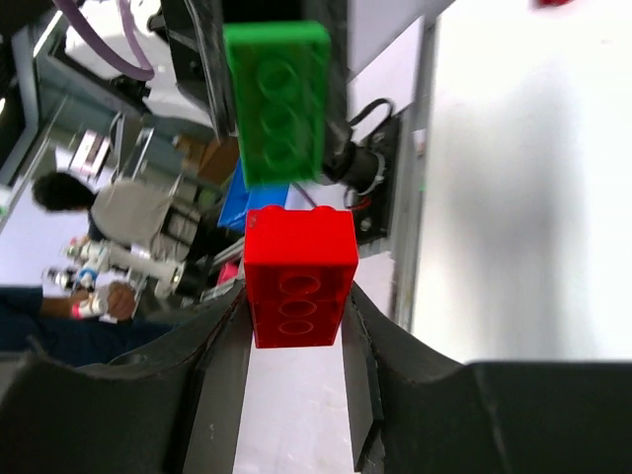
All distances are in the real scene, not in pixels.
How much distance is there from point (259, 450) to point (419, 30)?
0.72 metres

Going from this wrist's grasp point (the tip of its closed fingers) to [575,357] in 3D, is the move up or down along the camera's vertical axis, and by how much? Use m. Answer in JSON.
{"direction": "down", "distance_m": 0.064}

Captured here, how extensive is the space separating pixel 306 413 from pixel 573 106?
46.3 cm

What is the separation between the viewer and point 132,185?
252.4 centimetres

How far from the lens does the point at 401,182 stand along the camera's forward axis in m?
0.53

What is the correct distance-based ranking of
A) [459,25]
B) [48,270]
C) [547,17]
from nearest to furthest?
[547,17]
[459,25]
[48,270]

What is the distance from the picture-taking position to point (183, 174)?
4.39 meters

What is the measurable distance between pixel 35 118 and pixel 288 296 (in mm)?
5111

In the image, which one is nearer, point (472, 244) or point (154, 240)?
point (472, 244)

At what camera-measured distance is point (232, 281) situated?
0.95 meters

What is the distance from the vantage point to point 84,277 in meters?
0.91

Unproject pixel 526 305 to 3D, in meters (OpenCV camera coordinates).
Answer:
(0.172, 0.051, 0.314)

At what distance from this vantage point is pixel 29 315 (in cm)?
99.5

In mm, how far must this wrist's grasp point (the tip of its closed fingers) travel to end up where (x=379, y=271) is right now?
356

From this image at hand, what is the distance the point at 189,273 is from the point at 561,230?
1.08 meters

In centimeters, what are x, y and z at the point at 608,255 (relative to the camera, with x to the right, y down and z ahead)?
(21.0, 0.9, 27.4)

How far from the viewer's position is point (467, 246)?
1.277 feet

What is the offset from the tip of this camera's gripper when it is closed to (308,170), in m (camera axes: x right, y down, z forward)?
(0.003, -0.046, 0.010)

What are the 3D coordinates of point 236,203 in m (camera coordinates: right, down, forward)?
(-0.214, -0.104, 1.036)

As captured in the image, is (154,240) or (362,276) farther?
(154,240)

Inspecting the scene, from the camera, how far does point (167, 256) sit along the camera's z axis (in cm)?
253.0

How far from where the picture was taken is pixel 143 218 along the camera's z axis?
2488 millimetres

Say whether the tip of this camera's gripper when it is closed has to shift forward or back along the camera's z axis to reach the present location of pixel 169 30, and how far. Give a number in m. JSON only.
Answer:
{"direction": "forward", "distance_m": 0.020}

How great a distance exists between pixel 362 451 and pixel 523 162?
14.20 inches

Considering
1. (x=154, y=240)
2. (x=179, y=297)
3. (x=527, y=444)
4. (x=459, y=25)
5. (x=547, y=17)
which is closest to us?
(x=527, y=444)

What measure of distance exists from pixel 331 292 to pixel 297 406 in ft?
1.55
